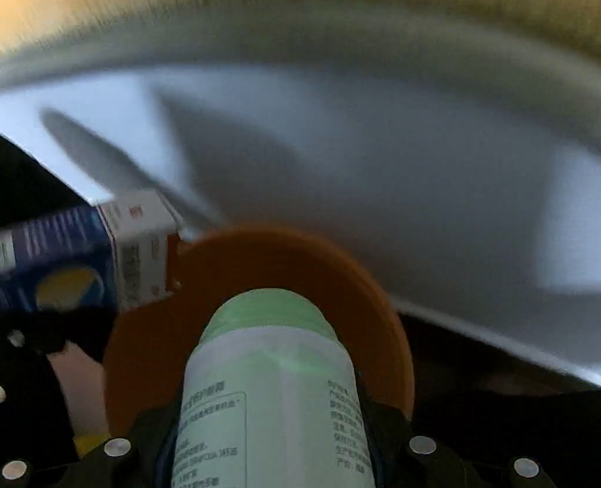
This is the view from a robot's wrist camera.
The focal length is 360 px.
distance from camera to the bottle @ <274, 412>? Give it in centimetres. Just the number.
6.5

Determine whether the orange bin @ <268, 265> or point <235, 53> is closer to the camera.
point <235, 53>

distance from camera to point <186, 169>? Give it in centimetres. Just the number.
29.3

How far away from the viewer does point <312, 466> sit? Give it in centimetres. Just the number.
5.6

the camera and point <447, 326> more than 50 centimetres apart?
no

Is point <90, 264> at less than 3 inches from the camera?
no

